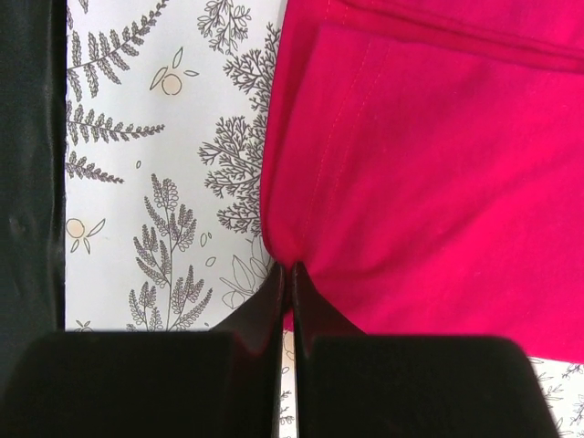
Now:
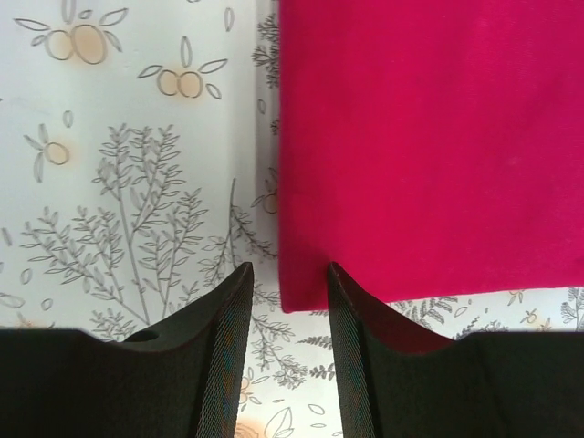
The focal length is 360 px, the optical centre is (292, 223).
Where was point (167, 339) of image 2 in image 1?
on the gripper
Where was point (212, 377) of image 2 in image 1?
on the gripper
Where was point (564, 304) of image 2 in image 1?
out of view
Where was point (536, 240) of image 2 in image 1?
out of view
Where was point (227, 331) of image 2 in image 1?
on the gripper
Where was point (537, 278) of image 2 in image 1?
out of view
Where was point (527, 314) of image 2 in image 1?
out of view
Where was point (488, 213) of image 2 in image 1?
out of view
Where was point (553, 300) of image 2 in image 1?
out of view
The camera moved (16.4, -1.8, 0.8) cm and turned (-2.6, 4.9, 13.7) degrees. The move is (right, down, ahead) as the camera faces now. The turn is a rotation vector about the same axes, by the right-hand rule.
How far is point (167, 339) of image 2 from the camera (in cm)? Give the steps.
Match in image 1: it moves with the camera, so can't triangulate
Depth ~ 7.0 cm
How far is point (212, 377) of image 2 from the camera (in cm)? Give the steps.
Match in image 1: it moves with the camera, so can't triangulate
Depth ~ 7.4 cm
